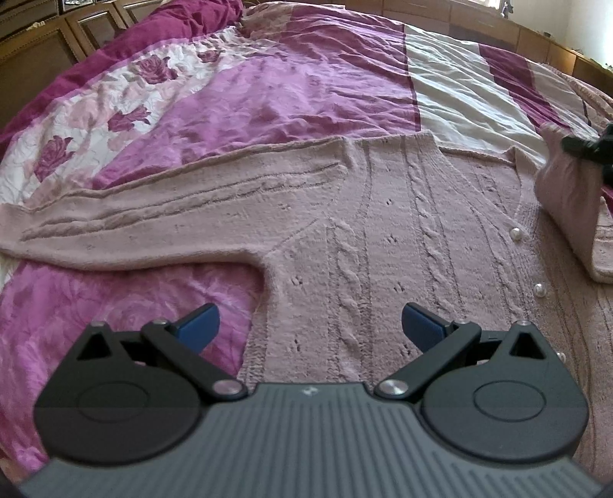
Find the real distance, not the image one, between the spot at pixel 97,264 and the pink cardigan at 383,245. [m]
Roughly 0.26 meters in a straight line.

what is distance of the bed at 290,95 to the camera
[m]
0.44 meters or so.

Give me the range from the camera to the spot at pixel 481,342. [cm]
Somewhere near 8 centimeters.

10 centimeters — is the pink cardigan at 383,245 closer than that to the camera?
No.

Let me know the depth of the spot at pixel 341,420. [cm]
Its depth is about 5 centimeters.

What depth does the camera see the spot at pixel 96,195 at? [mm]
The depth is 272 millimeters.

